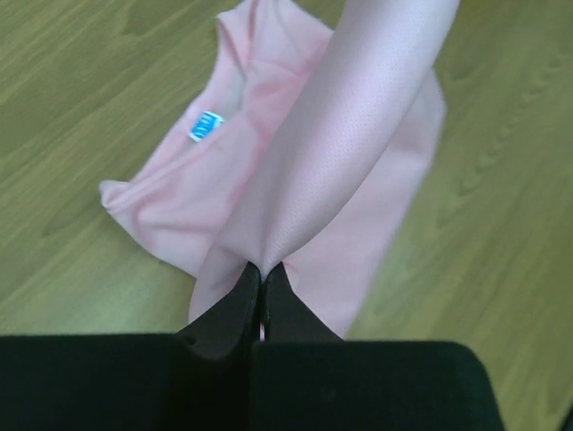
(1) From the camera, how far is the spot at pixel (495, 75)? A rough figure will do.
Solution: Roughly 36 centimetres.
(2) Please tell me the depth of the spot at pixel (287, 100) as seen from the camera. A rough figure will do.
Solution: Roughly 29 centimetres.
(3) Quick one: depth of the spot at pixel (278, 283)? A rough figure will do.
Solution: Roughly 12 centimetres.
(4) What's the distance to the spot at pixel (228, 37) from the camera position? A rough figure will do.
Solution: Roughly 29 centimetres.
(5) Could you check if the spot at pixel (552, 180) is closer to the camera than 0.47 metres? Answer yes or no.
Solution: Yes.
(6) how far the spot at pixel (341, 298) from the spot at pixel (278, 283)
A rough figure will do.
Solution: Roughly 17 centimetres.
